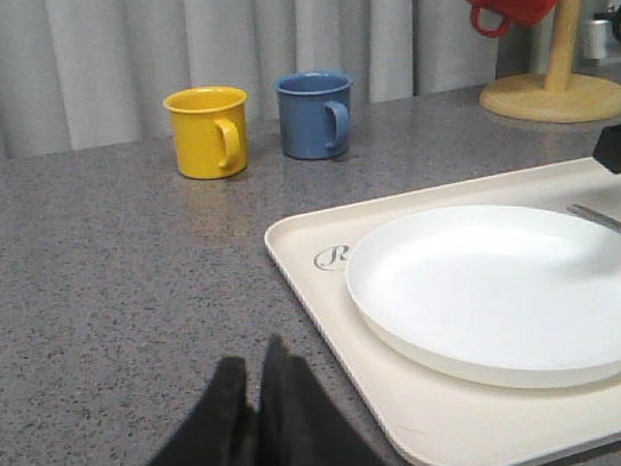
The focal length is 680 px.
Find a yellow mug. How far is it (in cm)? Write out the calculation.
Pixel: (207, 113)
Edges: (175, 132), (244, 132)
Size in the image = 244 - 175 = 69 px
Physical size ~ 6.5 cm
Depth = focal length * physical size / size in the image = 680 * 6.5 / 69 = 64.1 cm
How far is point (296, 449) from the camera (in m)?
0.086
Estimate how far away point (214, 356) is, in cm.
39.2
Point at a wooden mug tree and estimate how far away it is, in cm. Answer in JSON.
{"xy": [564, 95], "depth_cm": 73.8}
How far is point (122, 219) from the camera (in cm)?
56.9
